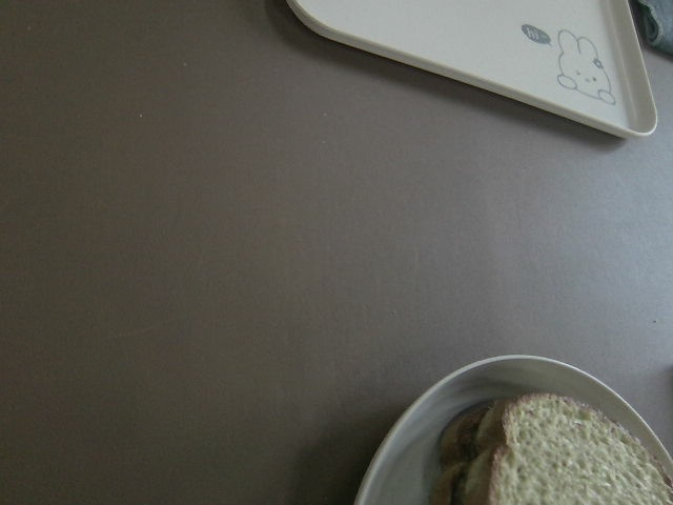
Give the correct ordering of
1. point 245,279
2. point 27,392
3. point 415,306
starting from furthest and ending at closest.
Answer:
point 415,306
point 245,279
point 27,392

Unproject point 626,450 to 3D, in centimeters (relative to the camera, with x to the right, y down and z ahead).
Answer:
(13.2, 8.9, 22.2)

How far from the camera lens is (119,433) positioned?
18.7 centimetres

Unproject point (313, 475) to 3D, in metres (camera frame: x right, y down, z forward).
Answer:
(-0.010, 0.094, 0.208)

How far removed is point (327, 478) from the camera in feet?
0.69

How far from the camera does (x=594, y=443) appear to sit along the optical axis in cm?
21.6

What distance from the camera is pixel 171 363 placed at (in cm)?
20.2

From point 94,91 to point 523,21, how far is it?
1.026 feet

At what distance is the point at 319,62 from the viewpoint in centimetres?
28.5

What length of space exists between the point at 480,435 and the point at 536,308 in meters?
0.10

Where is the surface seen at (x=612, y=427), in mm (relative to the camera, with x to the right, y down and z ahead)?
(127, 80, 226)

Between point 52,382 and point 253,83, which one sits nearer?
point 52,382

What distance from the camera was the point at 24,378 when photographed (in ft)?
0.59

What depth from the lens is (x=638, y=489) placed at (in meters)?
0.21

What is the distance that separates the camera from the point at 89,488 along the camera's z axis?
177 mm

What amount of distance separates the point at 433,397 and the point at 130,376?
0.418ft

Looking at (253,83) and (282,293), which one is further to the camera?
(253,83)

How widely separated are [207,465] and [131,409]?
0.122ft

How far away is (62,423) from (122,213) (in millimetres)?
88

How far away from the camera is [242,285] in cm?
22.4

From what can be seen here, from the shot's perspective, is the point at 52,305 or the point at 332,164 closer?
the point at 52,305

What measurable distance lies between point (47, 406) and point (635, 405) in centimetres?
30.8

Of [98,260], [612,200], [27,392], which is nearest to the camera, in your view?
[27,392]
